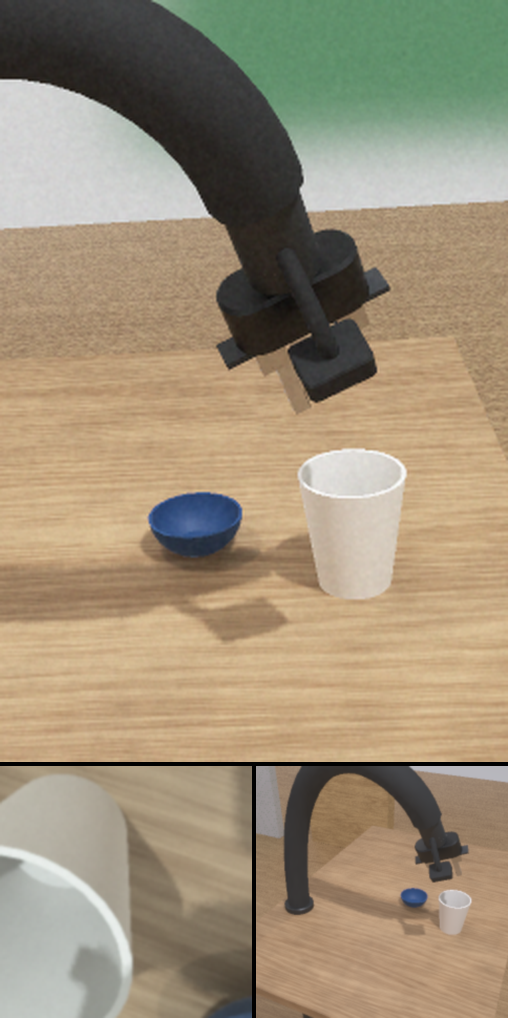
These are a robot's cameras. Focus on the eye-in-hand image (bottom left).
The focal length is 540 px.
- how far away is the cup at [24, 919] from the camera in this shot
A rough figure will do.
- 26 cm.
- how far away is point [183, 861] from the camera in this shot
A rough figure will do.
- 28 cm.
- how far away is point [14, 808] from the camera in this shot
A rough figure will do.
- 21 cm.
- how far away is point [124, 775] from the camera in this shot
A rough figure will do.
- 26 cm.
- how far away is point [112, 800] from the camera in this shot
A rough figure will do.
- 26 cm.
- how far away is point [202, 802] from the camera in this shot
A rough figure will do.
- 26 cm.
